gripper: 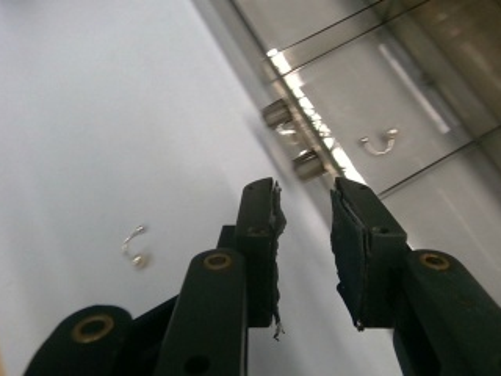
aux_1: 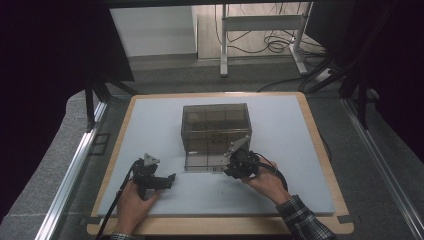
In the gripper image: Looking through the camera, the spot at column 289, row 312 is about 13 cm away.
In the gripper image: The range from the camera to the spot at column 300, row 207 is 14 cm.
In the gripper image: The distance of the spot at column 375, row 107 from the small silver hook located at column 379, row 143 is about 2 cm.
